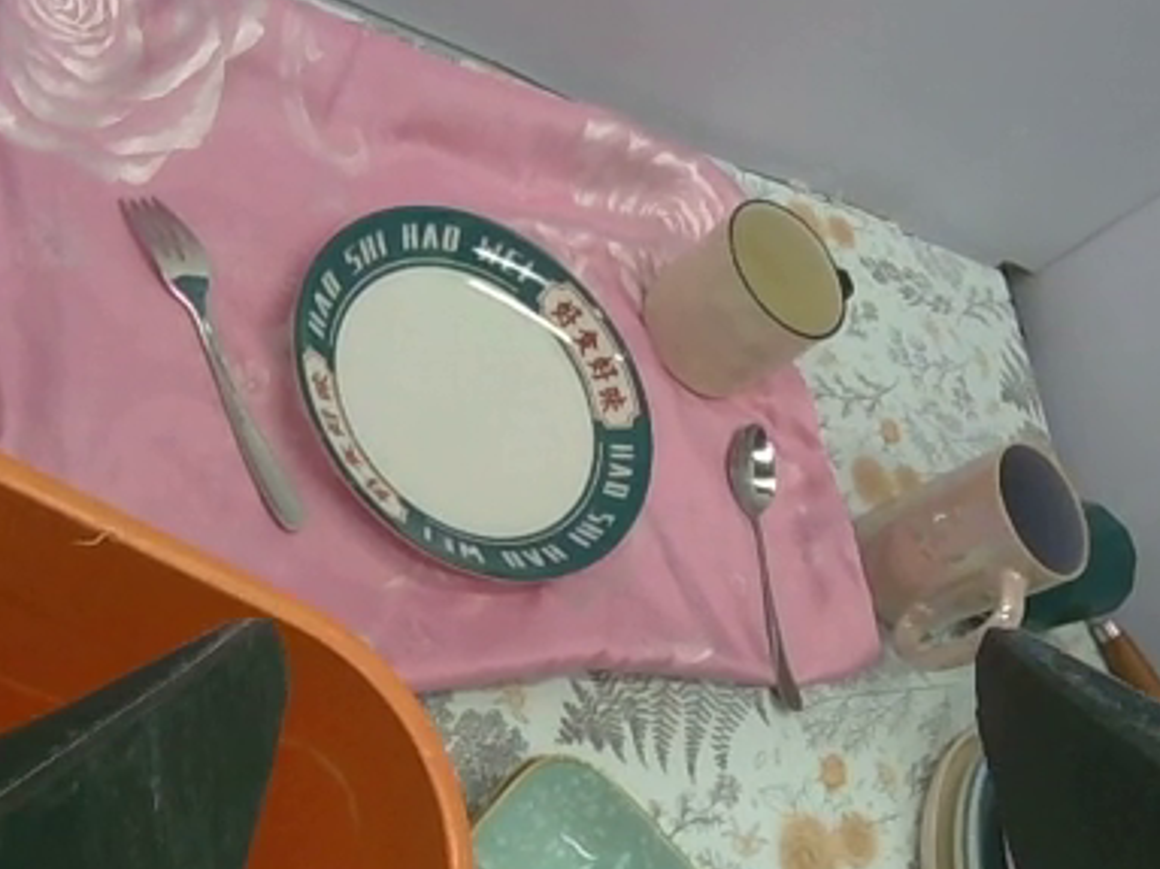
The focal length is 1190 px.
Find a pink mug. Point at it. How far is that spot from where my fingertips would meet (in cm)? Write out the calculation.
Where the fingertips would meet: at (625, 651), depth ~ 14.9 cm
Pink mug: at (994, 534), depth ~ 65.6 cm
Forward = object depth - fingertip depth = 65.6 - 14.9 = 50.7 cm
Right of the fingertips ~ 19.9 cm
Down from the fingertips ~ -0.3 cm
Total distance = sqrt(forward**2 + right**2 + down**2) = sqrt(50.7**2 + 19.9**2 + (-0.3)**2) = 54.5 cm
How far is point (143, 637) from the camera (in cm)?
32.8
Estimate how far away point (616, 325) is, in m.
0.670
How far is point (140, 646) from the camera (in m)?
0.332
